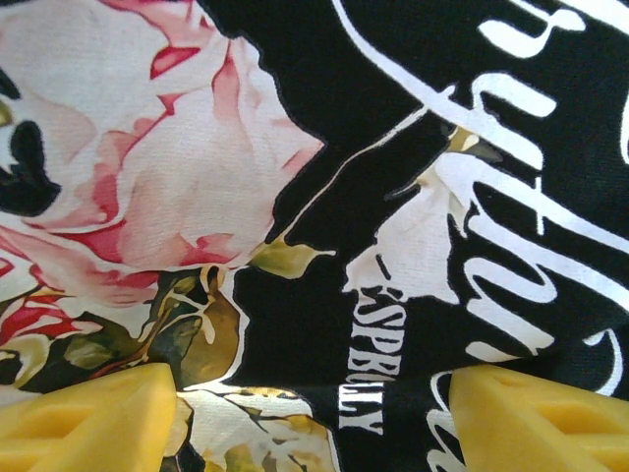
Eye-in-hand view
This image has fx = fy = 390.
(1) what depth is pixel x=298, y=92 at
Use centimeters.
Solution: about 6.1 cm
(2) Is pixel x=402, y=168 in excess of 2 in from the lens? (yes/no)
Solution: yes
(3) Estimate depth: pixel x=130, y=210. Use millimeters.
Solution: about 66 mm
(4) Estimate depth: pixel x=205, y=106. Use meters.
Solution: about 0.061 m
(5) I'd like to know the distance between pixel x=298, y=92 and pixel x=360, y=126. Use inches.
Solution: about 0.4 in
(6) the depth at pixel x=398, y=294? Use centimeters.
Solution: about 7.7 cm
